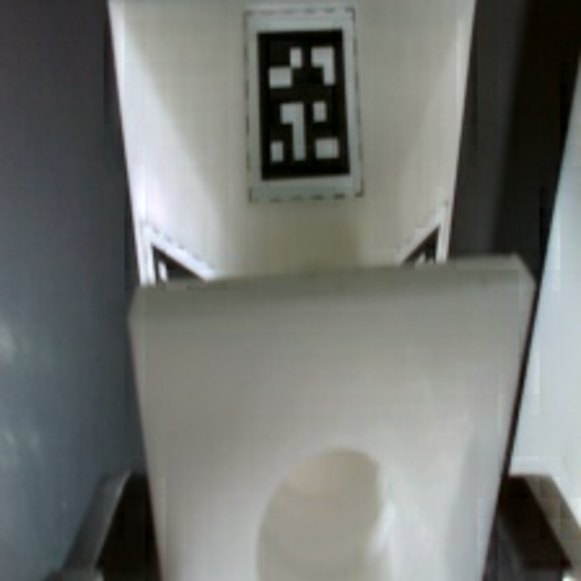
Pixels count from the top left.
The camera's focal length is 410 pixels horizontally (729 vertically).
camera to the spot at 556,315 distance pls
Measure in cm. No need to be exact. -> 13
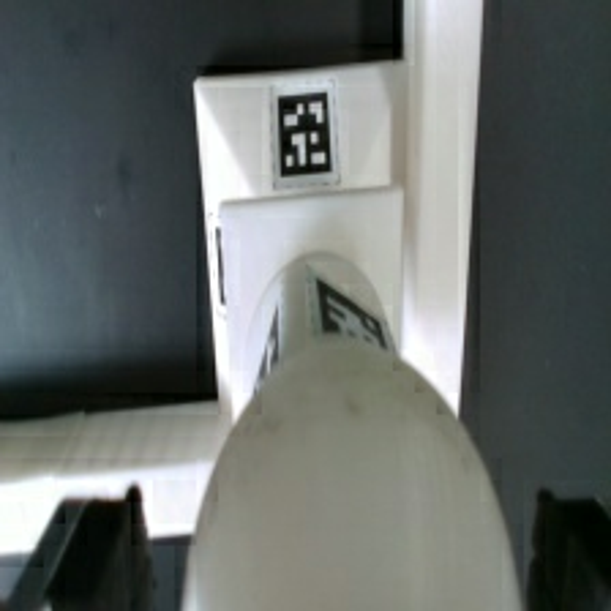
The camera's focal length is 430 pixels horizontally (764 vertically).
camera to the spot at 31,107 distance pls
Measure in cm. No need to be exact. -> 18
